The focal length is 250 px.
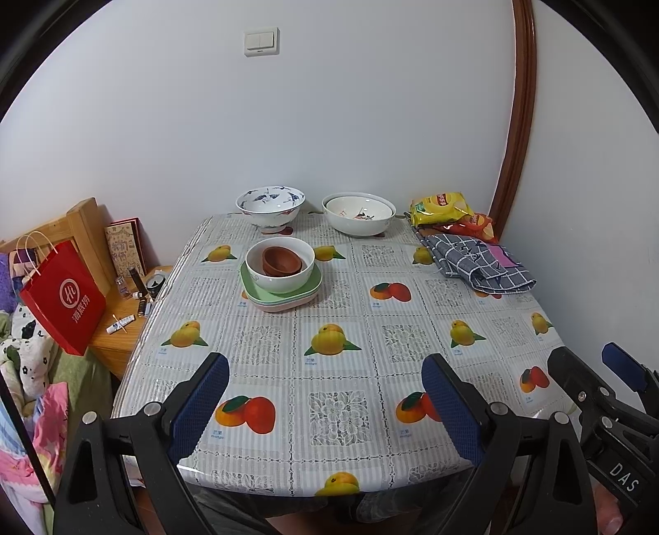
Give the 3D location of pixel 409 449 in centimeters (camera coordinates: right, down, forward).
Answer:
(10.8, 21.1, 26.8)

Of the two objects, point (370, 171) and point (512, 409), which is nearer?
point (512, 409)

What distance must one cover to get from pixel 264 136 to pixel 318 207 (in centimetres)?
27.3

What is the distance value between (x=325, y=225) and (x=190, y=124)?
50.9 centimetres

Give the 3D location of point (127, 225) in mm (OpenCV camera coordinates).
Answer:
(-677, -211, 654)

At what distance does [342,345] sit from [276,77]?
66.6 cm

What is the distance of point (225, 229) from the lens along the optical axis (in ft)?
2.140

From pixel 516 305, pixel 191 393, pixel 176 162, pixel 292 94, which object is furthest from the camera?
pixel 176 162

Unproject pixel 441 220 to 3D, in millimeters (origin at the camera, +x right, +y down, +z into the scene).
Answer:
(327, -187, 650)

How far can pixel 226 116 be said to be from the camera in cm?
54.4

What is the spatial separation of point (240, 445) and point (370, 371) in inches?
8.38

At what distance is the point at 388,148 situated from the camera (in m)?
0.641

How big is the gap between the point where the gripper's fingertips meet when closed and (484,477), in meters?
0.099

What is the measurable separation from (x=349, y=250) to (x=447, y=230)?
324 mm

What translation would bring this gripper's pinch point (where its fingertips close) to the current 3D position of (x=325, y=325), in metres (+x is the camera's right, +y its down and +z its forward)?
(0.001, 0.030, 0.293)

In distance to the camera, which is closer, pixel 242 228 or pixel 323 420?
pixel 323 420

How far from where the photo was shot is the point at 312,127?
594 millimetres

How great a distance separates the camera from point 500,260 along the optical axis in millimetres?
545

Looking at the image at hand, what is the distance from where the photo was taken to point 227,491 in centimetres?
22.8

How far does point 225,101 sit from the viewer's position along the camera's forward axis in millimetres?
513

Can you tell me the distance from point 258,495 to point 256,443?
79mm

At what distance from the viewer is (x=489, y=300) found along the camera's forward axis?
487 mm

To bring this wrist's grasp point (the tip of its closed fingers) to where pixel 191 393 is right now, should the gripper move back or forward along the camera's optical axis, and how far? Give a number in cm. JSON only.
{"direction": "back", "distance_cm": 5.2}

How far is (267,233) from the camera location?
0.638 m

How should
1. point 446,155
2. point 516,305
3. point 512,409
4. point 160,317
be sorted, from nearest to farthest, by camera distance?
point 512,409
point 160,317
point 516,305
point 446,155

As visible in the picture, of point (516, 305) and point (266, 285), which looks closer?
point (266, 285)

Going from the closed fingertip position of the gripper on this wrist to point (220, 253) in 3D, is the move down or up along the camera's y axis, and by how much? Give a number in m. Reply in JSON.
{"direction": "up", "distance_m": 0.115}
